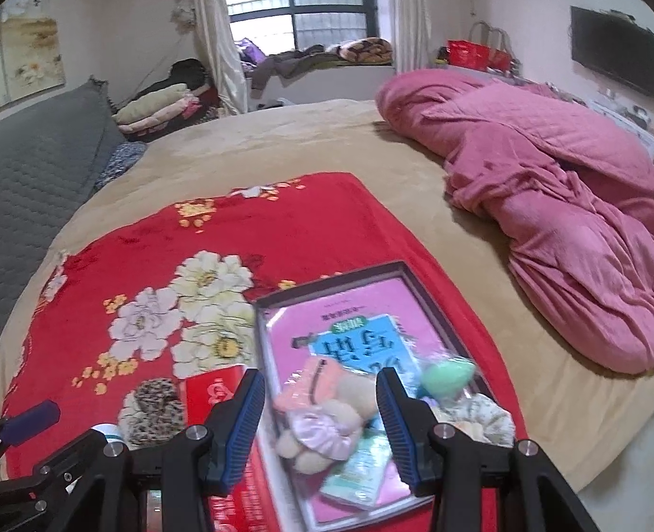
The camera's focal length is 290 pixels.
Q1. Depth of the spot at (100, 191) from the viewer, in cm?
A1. approx. 96.6 centimeters

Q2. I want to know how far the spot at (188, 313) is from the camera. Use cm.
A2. approx. 42.8 centimeters

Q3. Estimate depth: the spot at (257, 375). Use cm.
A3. approx. 11.1 centimeters

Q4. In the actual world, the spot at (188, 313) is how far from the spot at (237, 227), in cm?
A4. approx. 22.1 centimeters

